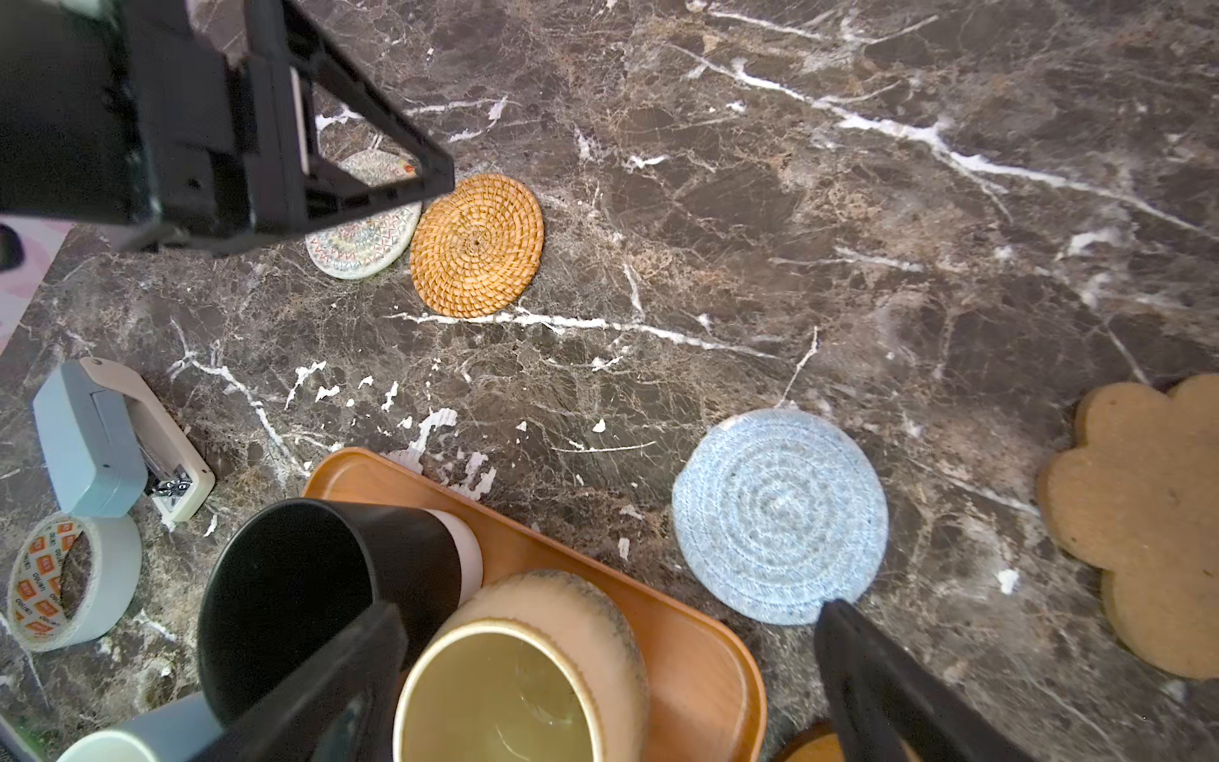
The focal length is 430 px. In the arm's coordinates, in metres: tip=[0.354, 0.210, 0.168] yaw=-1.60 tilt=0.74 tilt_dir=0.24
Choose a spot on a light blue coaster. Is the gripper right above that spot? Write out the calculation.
Light blue coaster: pixel (781, 514)
Spot straight below the gripper: (667, 544)
Error right in the picture: about 0.062 m
Error up in the picture: about 0.017 m
Picture right, in the arm's axes = (cos(yaw), sin(yaw)) = (cos(-1.60), sin(-1.60)) = (-0.029, -1.000)
Picture up, in the arm's axes = (-sin(yaw), cos(yaw)) = (1.000, -0.029)
Move = error right * picture right + error up * picture up = 0.062 * (-0.029, -1.000) + 0.017 * (1.000, -0.029) = (0.015, -0.062) m
New position = tip + move = (0.354, 0.210) + (0.015, -0.062) = (0.369, 0.148) m
Length of the move = sqrt(0.015^2 + (-0.062)^2) = 0.064 m
Lined up (within 0.02 m)? 0.064 >= 0.02, so no
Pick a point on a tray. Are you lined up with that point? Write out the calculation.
Tray: pixel (705, 678)
Spot straight below the gripper: (667, 544)
Error right in the picture: about 0.018 m
Error up in the picture: about -0.062 m
Picture right, in the arm's axes = (cos(yaw), sin(yaw)) = (cos(-1.60), sin(-1.60)) = (-0.029, -1.000)
Picture up, in the arm's axes = (-sin(yaw), cos(yaw)) = (1.000, -0.029)
Move = error right * picture right + error up * picture up = 0.018 * (-0.029, -1.000) + (-0.062) * (1.000, -0.029) = (-0.063, -0.016) m
New position = tip + move = (0.354, 0.210) + (-0.063, -0.016) = (0.291, 0.194) m
Length of the move = sqrt((-0.063)^2 + (-0.016)^2) = 0.065 m
Lined up (within 0.02 m)? 0.065 >= 0.02, so no
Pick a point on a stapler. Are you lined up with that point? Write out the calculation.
Stapler: pixel (116, 448)
Spot straight below the gripper: (667, 544)
Error right in the picture: about -0.367 m
Error up in the picture: about 0.055 m
Picture right, in the arm's axes = (cos(yaw), sin(yaw)) = (cos(-1.60), sin(-1.60)) = (-0.029, -1.000)
Picture up, in the arm's axes = (-sin(yaw), cos(yaw)) = (1.000, -0.029)
Move = error right * picture right + error up * picture up = -0.367 * (-0.029, -1.000) + 0.055 * (1.000, -0.029) = (0.066, 0.365) m
New position = tip + move = (0.354, 0.210) + (0.066, 0.365) = (0.420, 0.575) m
Length of the move = sqrt(0.066^2 + 0.365^2) = 0.371 m
Lined up (within 0.02 m)? 0.371 >= 0.02, so no
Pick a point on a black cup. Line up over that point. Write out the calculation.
Black cup: pixel (315, 559)
Spot straight below the gripper: (667, 544)
Error right in the picture: about -0.176 m
Error up in the picture: about -0.004 m
Picture right, in the arm's axes = (cos(yaw), sin(yaw)) = (cos(-1.60), sin(-1.60)) = (-0.029, -1.000)
Picture up, in the arm's axes = (-sin(yaw), cos(yaw)) = (1.000, -0.029)
Move = error right * picture right + error up * picture up = -0.176 * (-0.029, -1.000) + (-0.004) * (1.000, -0.029) = (0.001, 0.176) m
New position = tip + move = (0.354, 0.210) + (0.001, 0.176) = (0.355, 0.386) m
Length of the move = sqrt(0.001^2 + 0.176^2) = 0.176 m
Lined up to begin with (within 0.02 m)? 0.176 >= 0.02, so no
